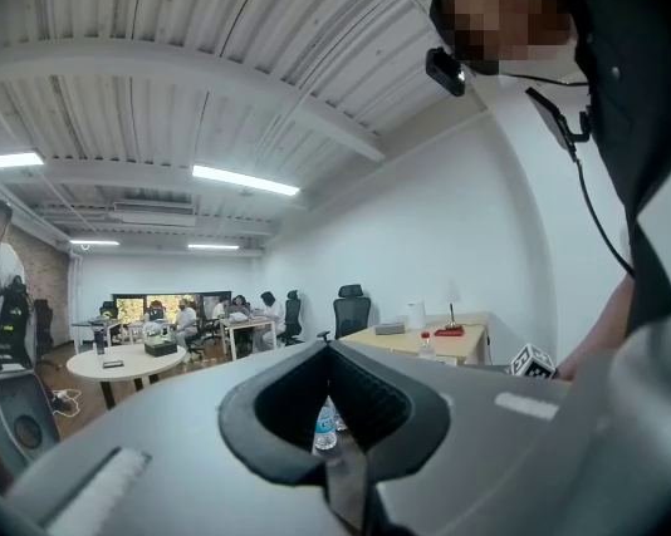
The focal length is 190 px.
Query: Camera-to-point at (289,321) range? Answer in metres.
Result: 3.50
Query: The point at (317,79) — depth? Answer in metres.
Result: 0.97
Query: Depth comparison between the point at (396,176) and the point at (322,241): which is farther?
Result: point at (322,241)
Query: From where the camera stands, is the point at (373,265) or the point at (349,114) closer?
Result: point at (349,114)
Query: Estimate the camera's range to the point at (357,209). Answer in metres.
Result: 2.51
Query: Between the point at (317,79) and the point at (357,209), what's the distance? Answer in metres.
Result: 1.68
